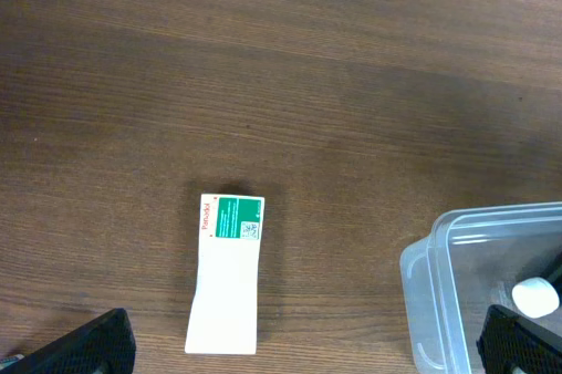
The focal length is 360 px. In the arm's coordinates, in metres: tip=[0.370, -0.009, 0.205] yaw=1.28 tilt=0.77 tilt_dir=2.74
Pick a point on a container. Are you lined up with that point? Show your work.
Container: pixel (490, 247)
Where the gripper would land if lowered straight down: (279, 317)
Gap right in the picture ≈ 0.196 m
Gap up in the picture ≈ 0.064 m
Picture right, in the arm's axes = (cos(yaw), sin(yaw)) = (cos(1.28), sin(1.28)) = (0.287, 0.958)
Picture up, in the arm's axes = (-sin(yaw), cos(yaw)) = (-0.958, 0.287)
Move = gap right · picture right + gap up · picture up = 0.196 · (0.287, 0.958) + 0.064 · (-0.958, 0.287) = (-0.005, 0.206) m
Target = tip + move = (0.370, -0.009) + (-0.005, 0.206) = (0.365, 0.197) m
Distance to move = √((-0.005)² + 0.206²) = 0.206 m
Lined up (within 0.02 m)? 0.206 ≥ 0.02, so no
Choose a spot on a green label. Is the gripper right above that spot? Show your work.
Green label: pixel (239, 210)
Where the gripper would land if lowered straight down: (279, 317)
Gap right in the picture ≈ -0.036 m
Gap up in the picture ≈ 0.081 m
Picture right, in the arm's axes = (cos(yaw), sin(yaw)) = (cos(1.28), sin(1.28)) = (0.287, 0.958)
Picture up, in the arm's axes = (-sin(yaw), cos(yaw)) = (-0.958, 0.287)
Move = gap right · picture right + gap up · picture up = -0.036 · (0.287, 0.958) + 0.081 · (-0.958, 0.287) = (-0.088, -0.011) m
Target = tip + move = (0.370, -0.009) + (-0.088, -0.011) = (0.282, -0.020) m
Distance to move = √((-0.088)² + (-0.011)²) = 0.089 m
Lined up (within 0.02 m)? 0.089 ≥ 0.02, so no
